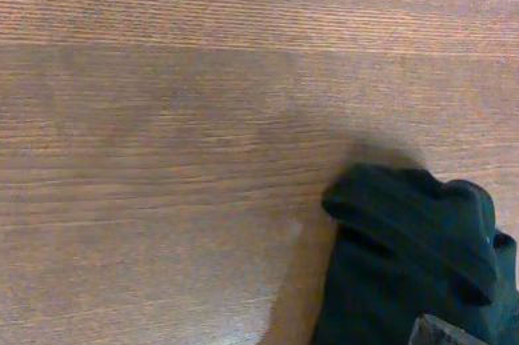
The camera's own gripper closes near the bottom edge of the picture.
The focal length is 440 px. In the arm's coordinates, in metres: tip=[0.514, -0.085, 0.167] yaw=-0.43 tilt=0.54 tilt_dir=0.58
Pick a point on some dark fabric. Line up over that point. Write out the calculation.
Dark fabric: at (422, 260)
Where the gripper would land: (114, 240)
Offset right in the image ≈ 0.179 m
Offset up in the image ≈ -0.011 m
Image right, in the arm's axes = (cos(yaw), sin(yaw)) = (cos(-0.43), sin(-0.43)) = (0.909, -0.417)
Image up, in the arm's axes = (-sin(yaw), cos(yaw)) = (0.417, 0.909)
Move = offset right × image right + offset up × image up = 0.179 × (0.909, -0.417) + (-0.011) × (0.417, 0.909) = (0.158, -0.085) m
Goal = tip + move = (0.514, -0.085) + (0.158, -0.085) = (0.672, -0.170) m
Length of the move = √(0.158² + (-0.085)²) = 0.179 m
Lined up already (within 0.02 m)? 0.179 ≥ 0.02, so no
